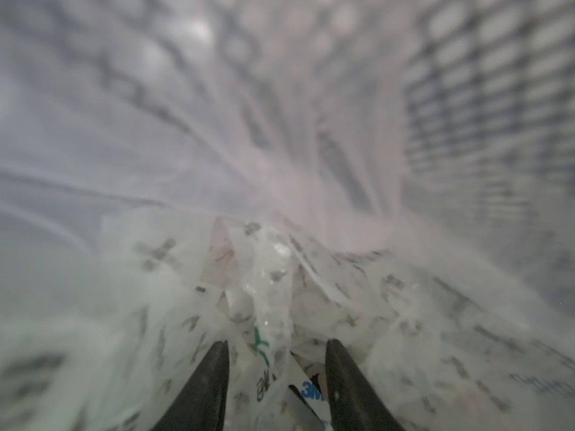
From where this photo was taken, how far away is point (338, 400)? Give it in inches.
Roughly 3 in.

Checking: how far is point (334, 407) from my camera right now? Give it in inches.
It's roughly 4 in from the lens.

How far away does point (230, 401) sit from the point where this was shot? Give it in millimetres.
Close to 175 mm.

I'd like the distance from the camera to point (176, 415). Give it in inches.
I'd estimate 2 in.

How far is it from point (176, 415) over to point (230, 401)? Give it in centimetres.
14 cm

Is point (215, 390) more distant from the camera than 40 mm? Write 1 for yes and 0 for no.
1

